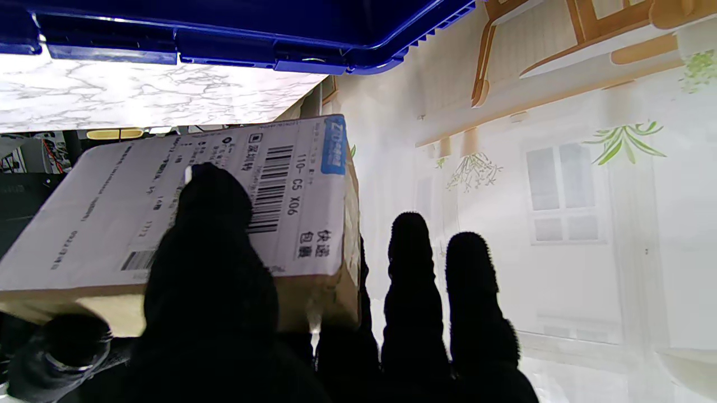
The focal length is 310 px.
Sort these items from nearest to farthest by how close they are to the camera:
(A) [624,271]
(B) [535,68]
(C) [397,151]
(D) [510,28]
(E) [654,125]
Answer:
1. (E) [654,125]
2. (A) [624,271]
3. (B) [535,68]
4. (D) [510,28]
5. (C) [397,151]

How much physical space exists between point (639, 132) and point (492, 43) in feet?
0.92

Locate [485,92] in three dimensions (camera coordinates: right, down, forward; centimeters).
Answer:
(23.9, -21.9, 54.7)

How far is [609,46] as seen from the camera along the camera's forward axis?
41.1 centimetres

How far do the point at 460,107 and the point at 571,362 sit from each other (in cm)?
46.7

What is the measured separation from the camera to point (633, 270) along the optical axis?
1.362 feet

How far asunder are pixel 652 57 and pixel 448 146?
0.979 feet

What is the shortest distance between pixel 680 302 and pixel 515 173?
264 millimetres

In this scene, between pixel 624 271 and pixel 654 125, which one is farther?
pixel 624 271

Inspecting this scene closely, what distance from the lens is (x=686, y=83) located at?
36.2 centimetres

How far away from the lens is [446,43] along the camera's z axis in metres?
0.61

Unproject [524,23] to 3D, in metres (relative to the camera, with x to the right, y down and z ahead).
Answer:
(0.285, -0.316, 0.503)

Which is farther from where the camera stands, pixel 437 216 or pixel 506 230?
pixel 437 216

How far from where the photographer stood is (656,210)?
395mm

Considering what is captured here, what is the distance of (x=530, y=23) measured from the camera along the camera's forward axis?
494 millimetres

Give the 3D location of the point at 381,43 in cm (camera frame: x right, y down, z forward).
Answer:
(2.7, -15.4, 27.7)

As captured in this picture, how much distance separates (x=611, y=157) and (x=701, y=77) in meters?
0.12

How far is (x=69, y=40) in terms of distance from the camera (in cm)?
17.7

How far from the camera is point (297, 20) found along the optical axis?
24.4cm

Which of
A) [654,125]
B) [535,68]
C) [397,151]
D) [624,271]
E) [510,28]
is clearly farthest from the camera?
[397,151]

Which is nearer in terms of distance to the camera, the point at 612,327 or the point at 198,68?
the point at 612,327

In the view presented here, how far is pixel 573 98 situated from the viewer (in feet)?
1.45

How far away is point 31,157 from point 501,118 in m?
2.23
